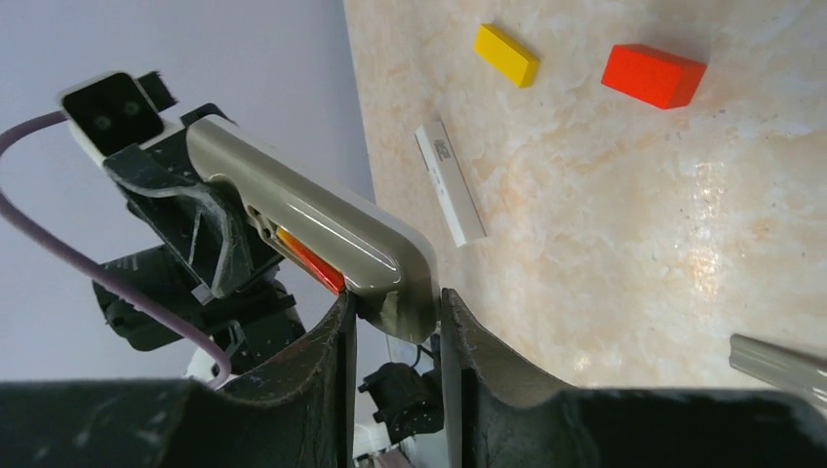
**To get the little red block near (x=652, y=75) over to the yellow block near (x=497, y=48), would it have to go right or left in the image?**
left

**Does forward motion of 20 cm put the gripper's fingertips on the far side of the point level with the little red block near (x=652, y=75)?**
yes

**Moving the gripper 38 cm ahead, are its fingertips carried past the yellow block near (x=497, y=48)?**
yes

